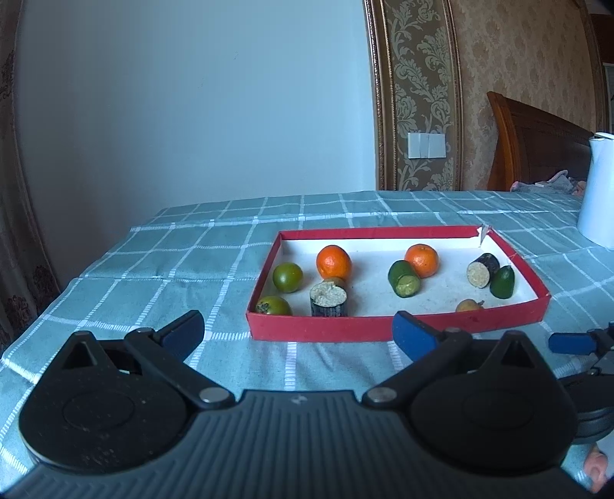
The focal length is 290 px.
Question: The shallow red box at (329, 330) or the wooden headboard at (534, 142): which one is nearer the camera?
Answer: shallow red box

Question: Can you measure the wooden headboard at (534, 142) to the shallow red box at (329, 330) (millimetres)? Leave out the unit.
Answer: 1445

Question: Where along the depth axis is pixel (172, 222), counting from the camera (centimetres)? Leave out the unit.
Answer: 56.2

